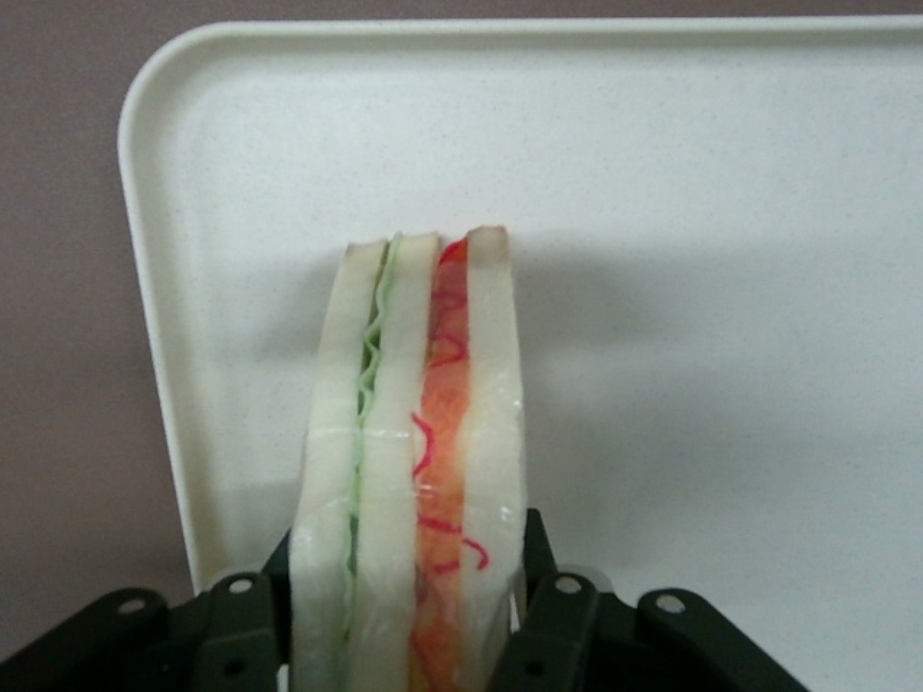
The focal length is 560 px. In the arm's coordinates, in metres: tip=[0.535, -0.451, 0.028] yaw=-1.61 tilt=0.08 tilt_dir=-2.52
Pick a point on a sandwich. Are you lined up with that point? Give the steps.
Sandwich: pixel (411, 462)
Where the gripper would land: (425, 496)
Offset right in the picture ~ -0.001 m
Offset up in the picture ~ 0.040 m
Picture right, in the arm's axes = (cos(yaw), sin(yaw)) = (cos(-1.61), sin(-1.61)) = (-0.039, -0.999)
Picture up, in the arm's axes = (-sin(yaw), cos(yaw)) = (0.999, -0.039)
Move = offset right * picture right + offset up * picture up = -0.001 * (-0.039, -0.999) + 0.040 * (0.999, -0.039) = (0.040, -0.001) m
Target = tip + move = (0.535, -0.451) + (0.040, -0.001) = (0.575, -0.452) m
Length of the move = sqrt(0.040**2 + (-0.001)**2) = 0.040 m
Lined up (within 0.02 m)? 0.040 >= 0.02, so no
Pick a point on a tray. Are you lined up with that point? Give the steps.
Tray: pixel (721, 289)
Where the gripper would land: (425, 496)
Offset right in the picture ~ 0.094 m
Offset up in the picture ~ 0.068 m
Picture right, in the arm's axes = (cos(yaw), sin(yaw)) = (cos(-1.61), sin(-1.61)) = (-0.039, -0.999)
Picture up, in the arm's axes = (-sin(yaw), cos(yaw)) = (0.999, -0.039)
Move = offset right * picture right + offset up * picture up = 0.094 * (-0.039, -0.999) + 0.068 * (0.999, -0.039) = (0.064, -0.097) m
Target = tip + move = (0.535, -0.451) + (0.064, -0.097) = (0.599, -0.548) m
Length of the move = sqrt(0.064**2 + (-0.097)**2) = 0.116 m
Lined up (within 0.02 m)? 0.116 >= 0.02, so no
